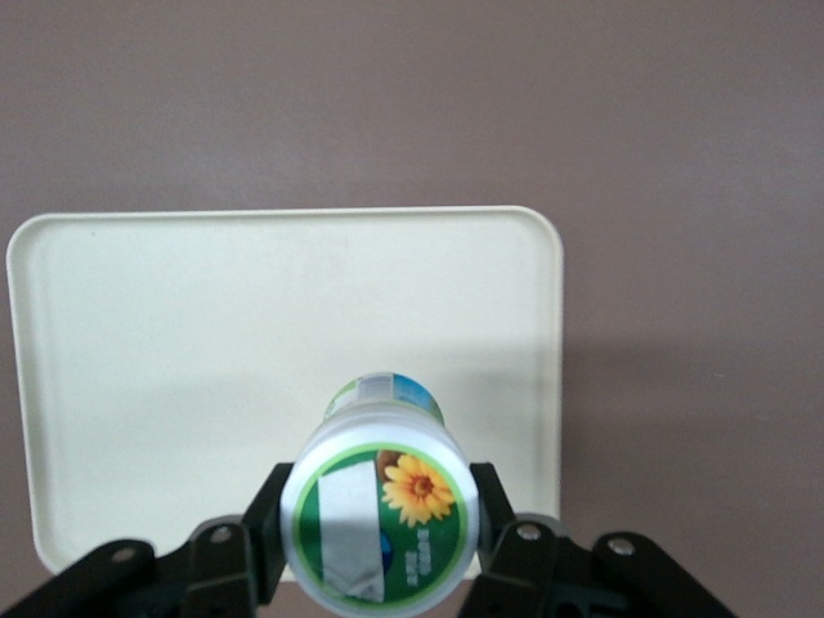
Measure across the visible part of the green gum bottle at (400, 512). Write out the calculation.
Physical size: about 5.3 cm
Endpoints: (301, 453), (473, 556)
Size in the image = sqrt((473 - 301)^2 + (556 - 453)^2) = 200 px
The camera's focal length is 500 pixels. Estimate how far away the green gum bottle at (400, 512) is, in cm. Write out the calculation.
Depth = focal length * physical size / size in the image = 500 * 5.3 / 200 = 13.2 cm
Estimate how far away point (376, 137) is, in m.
0.342
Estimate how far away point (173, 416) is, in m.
0.360
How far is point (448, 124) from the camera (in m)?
0.340
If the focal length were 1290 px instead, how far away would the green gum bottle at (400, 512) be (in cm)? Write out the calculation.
Depth = focal length * physical size / size in the image = 1290 * 5.3 / 200 = 34.2 cm
